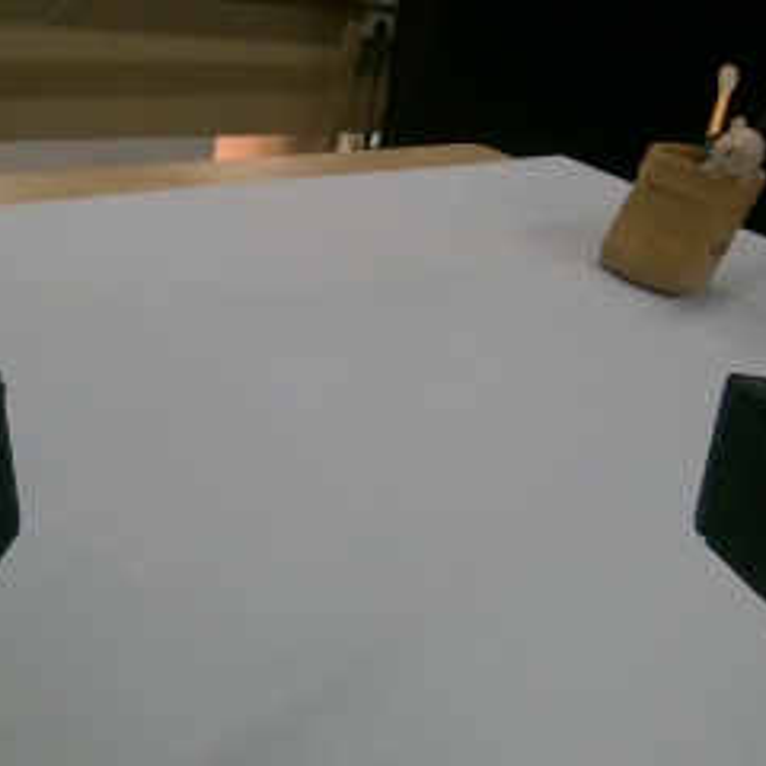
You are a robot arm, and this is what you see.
Q1. Can you estimate how wide the tan bag-shaped holder at (681,215) actually is?
A1. I'd say 67 millimetres.

Q2. Estimate the camera's range to the tan bag-shaped holder at (681,215).
A2. Close to 415 millimetres.

